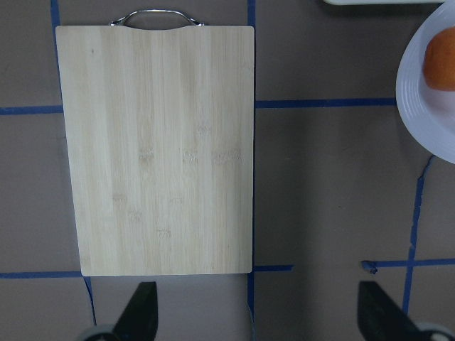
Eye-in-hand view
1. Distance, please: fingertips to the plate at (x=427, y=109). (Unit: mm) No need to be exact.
About 398 millimeters
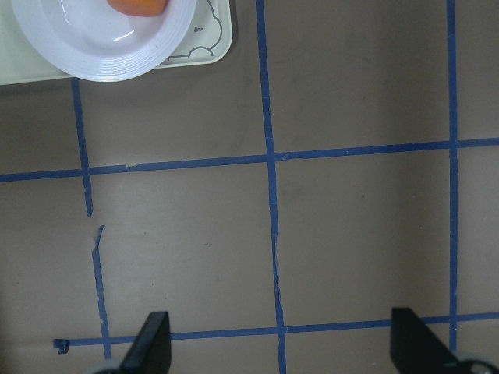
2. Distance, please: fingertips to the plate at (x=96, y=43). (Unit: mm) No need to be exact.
About 437 millimeters
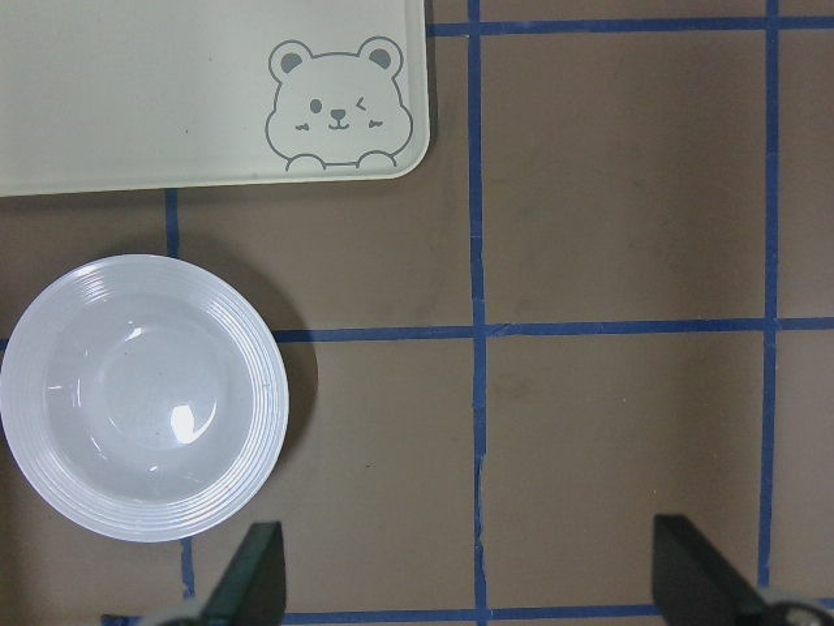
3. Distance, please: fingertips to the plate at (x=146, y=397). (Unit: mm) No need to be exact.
About 407 millimeters
